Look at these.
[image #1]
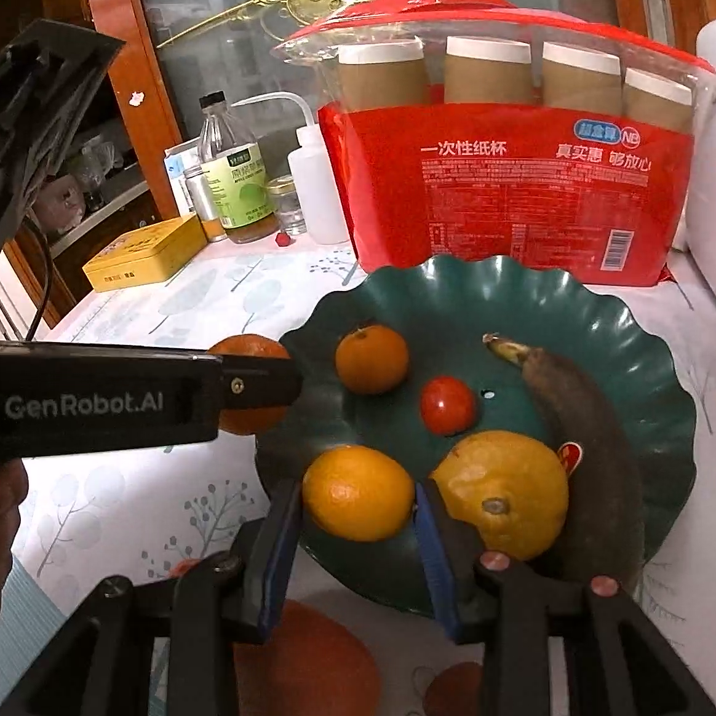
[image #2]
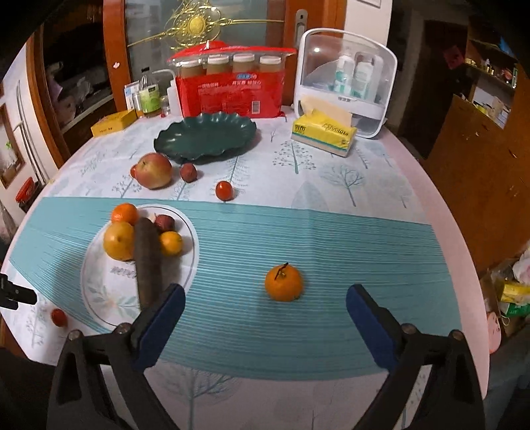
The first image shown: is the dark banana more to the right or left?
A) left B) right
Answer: B) right
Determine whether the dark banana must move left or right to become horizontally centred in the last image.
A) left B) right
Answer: B) right
